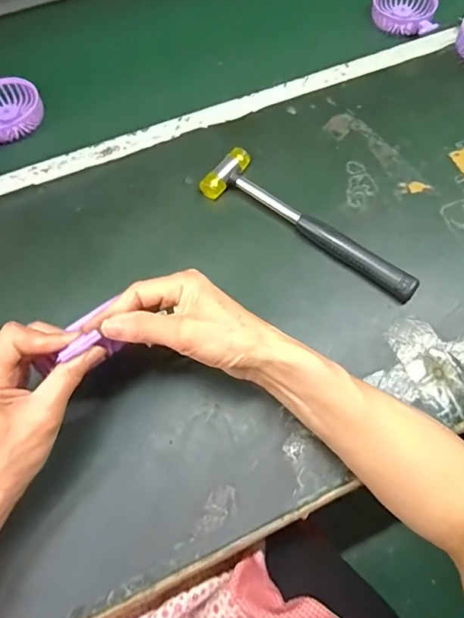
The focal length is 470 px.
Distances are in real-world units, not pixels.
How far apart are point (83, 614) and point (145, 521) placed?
0.068 m

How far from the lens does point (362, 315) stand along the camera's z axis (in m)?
0.442

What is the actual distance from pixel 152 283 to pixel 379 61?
449 millimetres

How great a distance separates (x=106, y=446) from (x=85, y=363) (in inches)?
4.07

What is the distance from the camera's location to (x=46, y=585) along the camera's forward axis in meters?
0.388

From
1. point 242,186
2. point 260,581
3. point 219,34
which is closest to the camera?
point 260,581

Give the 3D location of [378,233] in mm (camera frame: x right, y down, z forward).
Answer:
(152, -80, 470)

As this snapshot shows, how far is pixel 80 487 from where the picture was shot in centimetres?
41.2

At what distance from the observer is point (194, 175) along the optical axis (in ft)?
1.664

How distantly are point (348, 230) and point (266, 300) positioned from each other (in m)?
0.122

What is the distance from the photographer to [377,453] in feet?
1.159

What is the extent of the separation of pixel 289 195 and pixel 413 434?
0.268 meters

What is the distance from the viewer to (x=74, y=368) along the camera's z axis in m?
0.346

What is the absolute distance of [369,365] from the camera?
428 millimetres

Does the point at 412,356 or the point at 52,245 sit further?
the point at 52,245

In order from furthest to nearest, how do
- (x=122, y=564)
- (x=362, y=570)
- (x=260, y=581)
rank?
(x=362, y=570), (x=260, y=581), (x=122, y=564)

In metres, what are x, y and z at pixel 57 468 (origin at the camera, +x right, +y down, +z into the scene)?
(-0.143, 0.127, 0.423)

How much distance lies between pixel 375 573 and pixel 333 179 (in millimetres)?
817

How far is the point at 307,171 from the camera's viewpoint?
19.85 inches

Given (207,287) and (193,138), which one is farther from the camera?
(193,138)

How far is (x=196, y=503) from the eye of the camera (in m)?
0.401

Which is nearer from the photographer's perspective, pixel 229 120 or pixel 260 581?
pixel 260 581

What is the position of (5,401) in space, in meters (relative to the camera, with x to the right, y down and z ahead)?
(-0.149, 0.057, 0.332)
